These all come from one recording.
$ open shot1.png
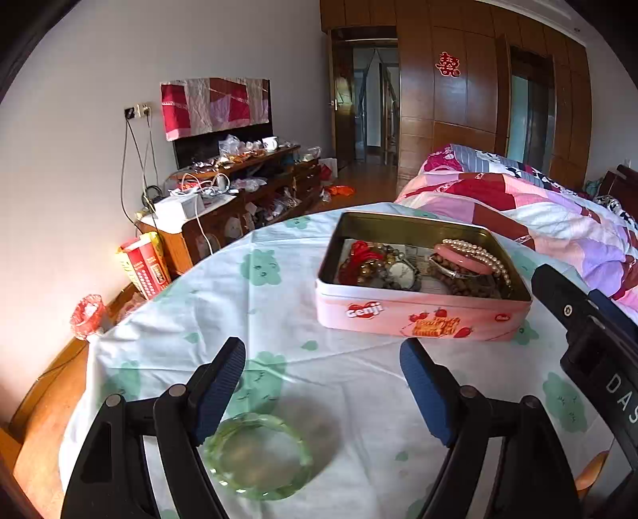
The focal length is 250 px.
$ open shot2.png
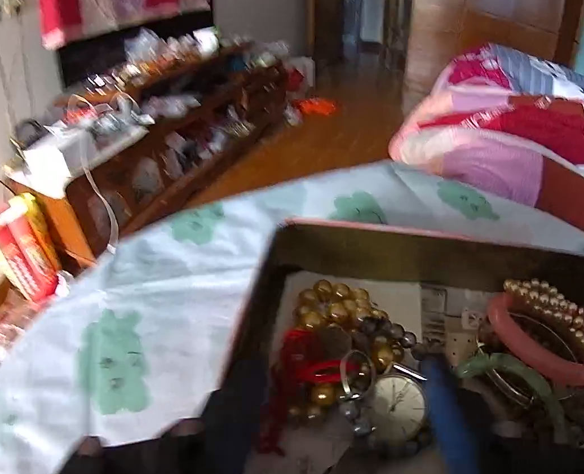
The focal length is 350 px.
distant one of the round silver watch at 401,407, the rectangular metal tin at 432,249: the rectangular metal tin
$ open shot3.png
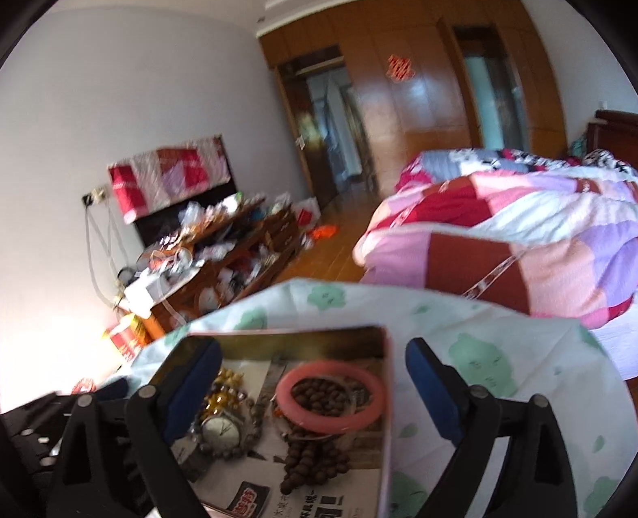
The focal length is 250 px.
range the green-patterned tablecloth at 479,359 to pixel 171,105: 2.111m
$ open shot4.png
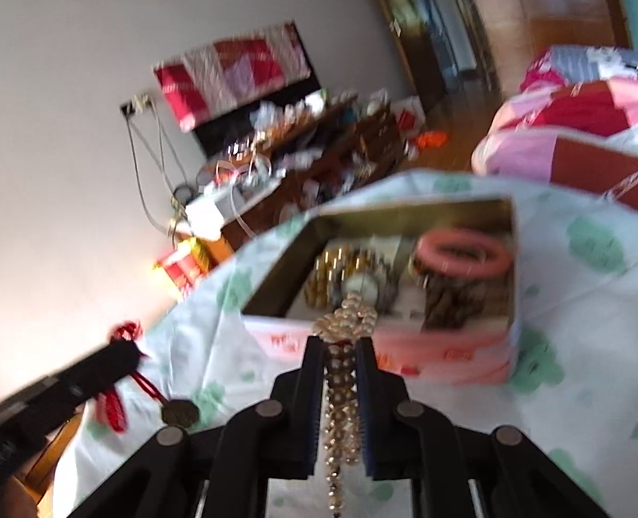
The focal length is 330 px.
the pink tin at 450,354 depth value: 0.161m
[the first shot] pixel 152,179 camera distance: 1.069m
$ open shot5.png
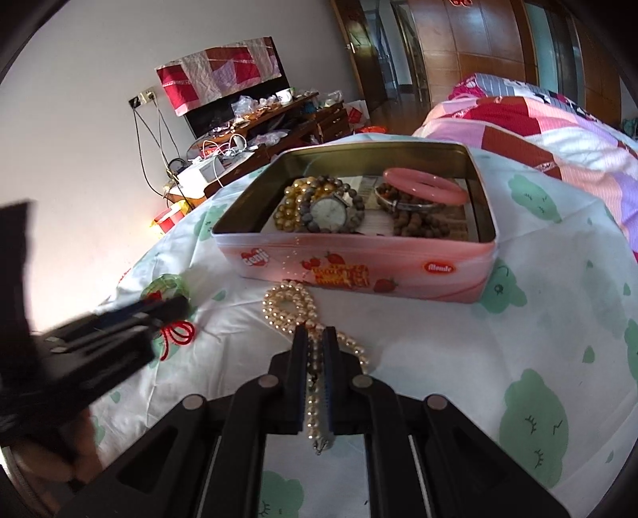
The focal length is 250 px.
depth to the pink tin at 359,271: 0.143m
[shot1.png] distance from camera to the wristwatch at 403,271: 0.238m
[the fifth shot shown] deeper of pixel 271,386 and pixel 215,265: pixel 215,265
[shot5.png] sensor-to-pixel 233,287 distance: 0.196m
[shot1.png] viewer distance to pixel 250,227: 1.418m
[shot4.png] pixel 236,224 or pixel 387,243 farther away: pixel 236,224
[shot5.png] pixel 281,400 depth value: 0.072m
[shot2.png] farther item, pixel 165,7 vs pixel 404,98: pixel 404,98
